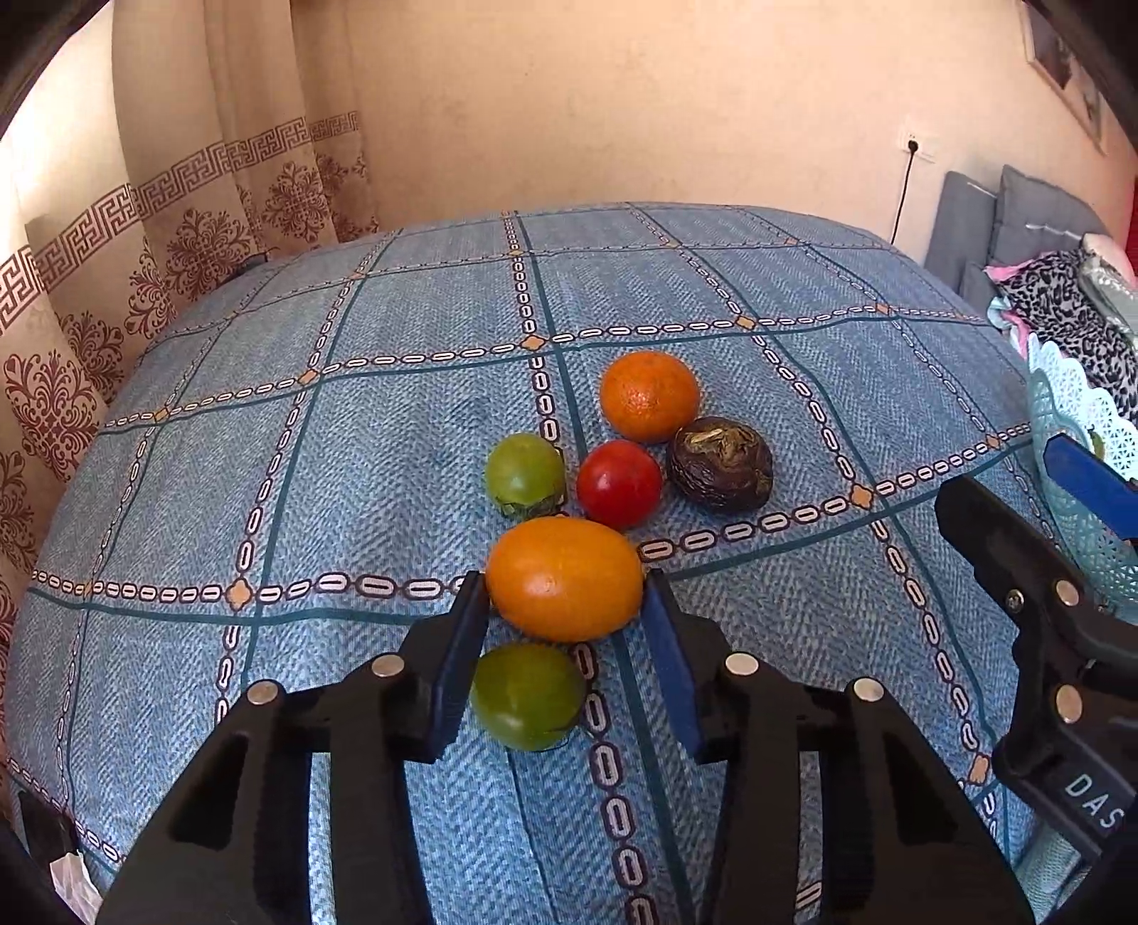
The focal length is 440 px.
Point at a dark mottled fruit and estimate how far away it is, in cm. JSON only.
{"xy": [720, 464], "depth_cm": 14.2}
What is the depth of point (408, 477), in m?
0.16
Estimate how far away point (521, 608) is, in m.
0.11
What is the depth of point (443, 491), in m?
0.16
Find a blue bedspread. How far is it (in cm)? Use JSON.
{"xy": [278, 496], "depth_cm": 15.7}
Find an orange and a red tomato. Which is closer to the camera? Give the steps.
Orange: pixel (567, 579), depth ≈ 10.7 cm
Red tomato: pixel (618, 479), depth ≈ 14.0 cm
Comparison: 10.7 < 14.0
Answer: orange
